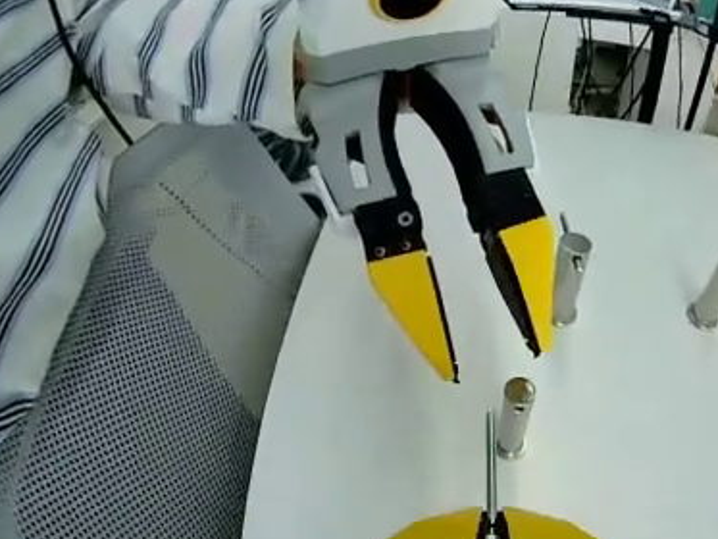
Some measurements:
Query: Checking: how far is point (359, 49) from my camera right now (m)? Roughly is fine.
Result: 0.14 m.
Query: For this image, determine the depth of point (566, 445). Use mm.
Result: 183 mm.
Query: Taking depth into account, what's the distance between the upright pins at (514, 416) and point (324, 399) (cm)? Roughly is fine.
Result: 12 cm.
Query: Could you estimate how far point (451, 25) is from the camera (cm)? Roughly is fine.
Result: 13 cm.
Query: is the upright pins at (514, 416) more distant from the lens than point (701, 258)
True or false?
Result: False.
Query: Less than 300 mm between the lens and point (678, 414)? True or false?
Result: True.
